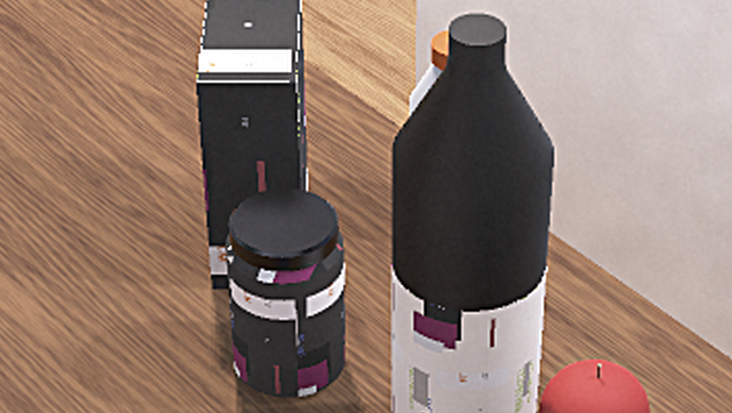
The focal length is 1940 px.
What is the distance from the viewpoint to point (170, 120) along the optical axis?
4.820ft

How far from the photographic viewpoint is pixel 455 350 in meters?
1.086

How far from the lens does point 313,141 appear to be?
57.00 inches

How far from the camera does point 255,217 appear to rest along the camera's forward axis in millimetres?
1185

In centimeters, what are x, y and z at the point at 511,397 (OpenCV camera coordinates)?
(8.4, 11.1, 111.9)

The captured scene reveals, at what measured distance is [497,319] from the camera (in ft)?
3.522

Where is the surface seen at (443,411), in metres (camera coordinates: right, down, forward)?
(0.045, 0.119, 1.119)

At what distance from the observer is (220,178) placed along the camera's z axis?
1.258 m

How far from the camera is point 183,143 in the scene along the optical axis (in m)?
1.447

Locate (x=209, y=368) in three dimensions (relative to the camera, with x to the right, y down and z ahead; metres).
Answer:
(-0.101, 0.105, 1.257)

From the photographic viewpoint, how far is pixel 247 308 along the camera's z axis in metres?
1.191

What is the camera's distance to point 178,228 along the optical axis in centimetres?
137.0

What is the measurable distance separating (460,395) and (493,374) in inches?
0.93
